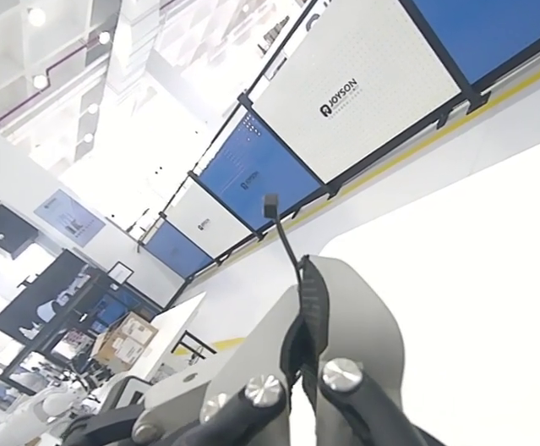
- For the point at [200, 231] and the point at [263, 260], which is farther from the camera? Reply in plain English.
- Comparing how far the point at [200, 231] and the point at [263, 260] are from the camera, the farther is the point at [200, 231].
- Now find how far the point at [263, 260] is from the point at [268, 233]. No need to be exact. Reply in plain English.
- The distance from the point at [268, 233] to the point at [263, 260] is 0.6 meters.
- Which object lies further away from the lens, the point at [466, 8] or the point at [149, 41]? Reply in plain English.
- As for the point at [466, 8] and the point at [149, 41], the farther away is the point at [149, 41].
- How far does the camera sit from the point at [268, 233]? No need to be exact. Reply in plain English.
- The point at [268, 233] sits 3.8 meters from the camera.
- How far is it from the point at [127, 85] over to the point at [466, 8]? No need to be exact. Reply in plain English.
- The segment joining the point at [127, 85] and the point at [466, 8] has a length of 6.0 meters.
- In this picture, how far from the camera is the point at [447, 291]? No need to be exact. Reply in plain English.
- In this image, the depth of the point at [447, 291] is roughly 0.4 meters.
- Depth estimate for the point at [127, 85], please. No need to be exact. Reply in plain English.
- The point at [127, 85] has a depth from the camera of 7.0 meters.
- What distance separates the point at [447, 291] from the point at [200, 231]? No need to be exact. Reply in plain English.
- Measured in 3D, the distance from the point at [447, 291] to the point at [200, 231] is 4.1 meters.
